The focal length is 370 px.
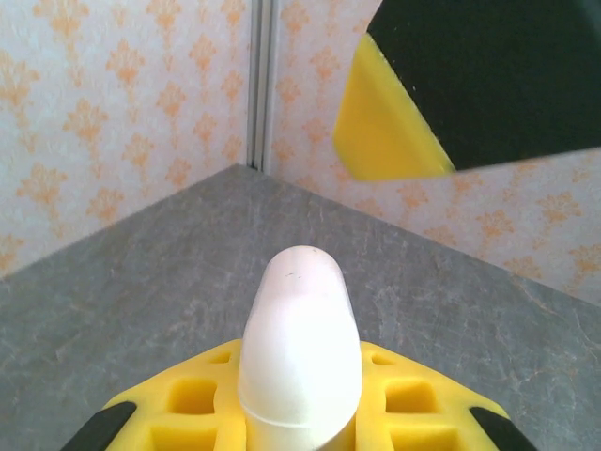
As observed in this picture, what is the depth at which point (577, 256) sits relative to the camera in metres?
0.567

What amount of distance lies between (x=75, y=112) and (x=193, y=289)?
0.265 m

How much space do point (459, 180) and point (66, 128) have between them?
0.580m

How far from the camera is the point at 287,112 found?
0.729 m

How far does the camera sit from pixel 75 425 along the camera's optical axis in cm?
32.0

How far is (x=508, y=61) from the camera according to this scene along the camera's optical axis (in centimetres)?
6.6

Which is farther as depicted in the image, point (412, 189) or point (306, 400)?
point (412, 189)

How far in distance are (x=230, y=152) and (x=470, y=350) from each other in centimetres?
54.9

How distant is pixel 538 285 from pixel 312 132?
0.462 meters

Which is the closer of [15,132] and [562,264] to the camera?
[15,132]

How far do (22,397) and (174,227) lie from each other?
28.8cm

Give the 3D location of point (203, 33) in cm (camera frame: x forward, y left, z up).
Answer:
(57.6, 14.5, 30.3)

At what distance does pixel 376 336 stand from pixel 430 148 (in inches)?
15.50

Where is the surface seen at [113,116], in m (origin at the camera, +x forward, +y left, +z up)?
(0.499, 0.249, 0.150)

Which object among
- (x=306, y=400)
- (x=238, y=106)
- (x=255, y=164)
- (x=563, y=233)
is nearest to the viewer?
(x=306, y=400)

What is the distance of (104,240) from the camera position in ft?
1.734

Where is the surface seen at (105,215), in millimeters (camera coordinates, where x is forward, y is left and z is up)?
(547, 284, 16)

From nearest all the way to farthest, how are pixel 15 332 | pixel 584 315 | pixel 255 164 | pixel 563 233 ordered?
pixel 15 332
pixel 584 315
pixel 563 233
pixel 255 164

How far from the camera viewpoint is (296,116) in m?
0.723

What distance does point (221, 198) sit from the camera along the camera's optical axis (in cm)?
65.5

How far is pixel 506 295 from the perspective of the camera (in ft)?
1.710

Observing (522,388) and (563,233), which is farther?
(563,233)

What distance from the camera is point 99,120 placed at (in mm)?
484
